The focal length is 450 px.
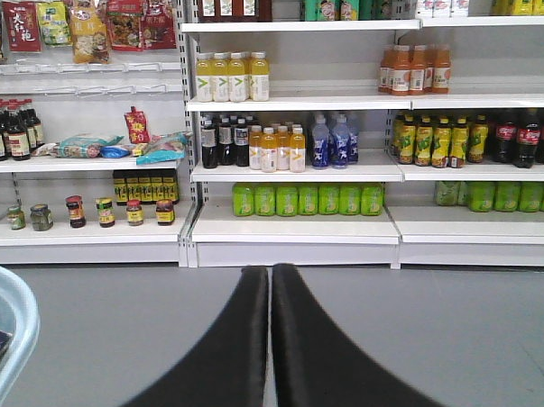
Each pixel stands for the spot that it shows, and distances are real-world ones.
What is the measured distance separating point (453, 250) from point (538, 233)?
1.180ft

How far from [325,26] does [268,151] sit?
537mm

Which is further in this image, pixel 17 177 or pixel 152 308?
pixel 17 177

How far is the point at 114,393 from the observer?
135.5cm

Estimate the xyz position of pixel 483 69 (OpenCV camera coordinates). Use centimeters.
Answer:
(94.7, -60.3, 201.6)

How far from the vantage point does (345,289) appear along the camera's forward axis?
183.9cm

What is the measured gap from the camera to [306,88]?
206.7 centimetres

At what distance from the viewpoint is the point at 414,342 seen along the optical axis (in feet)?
5.092

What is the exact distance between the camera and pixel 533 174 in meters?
1.865

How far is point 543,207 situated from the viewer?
2.096 meters

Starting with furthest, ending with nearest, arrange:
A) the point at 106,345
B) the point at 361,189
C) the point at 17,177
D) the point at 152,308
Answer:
the point at 17,177
the point at 361,189
the point at 152,308
the point at 106,345

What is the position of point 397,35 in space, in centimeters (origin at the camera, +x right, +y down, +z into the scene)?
(54.8, -73.9, 195.1)

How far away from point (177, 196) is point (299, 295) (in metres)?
2.151

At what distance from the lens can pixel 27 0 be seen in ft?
6.331

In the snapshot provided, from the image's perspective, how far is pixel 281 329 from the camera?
3.65 inches

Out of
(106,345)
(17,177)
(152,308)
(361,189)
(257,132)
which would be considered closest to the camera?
(106,345)

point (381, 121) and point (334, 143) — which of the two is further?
point (381, 121)

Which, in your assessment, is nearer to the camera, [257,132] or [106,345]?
[106,345]

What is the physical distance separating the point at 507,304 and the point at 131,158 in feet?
5.345

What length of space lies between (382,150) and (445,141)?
347mm

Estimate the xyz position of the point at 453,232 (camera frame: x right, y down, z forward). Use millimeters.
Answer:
(773, 125, 1938)

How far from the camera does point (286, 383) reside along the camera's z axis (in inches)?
3.28

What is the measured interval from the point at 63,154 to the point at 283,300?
2079 millimetres
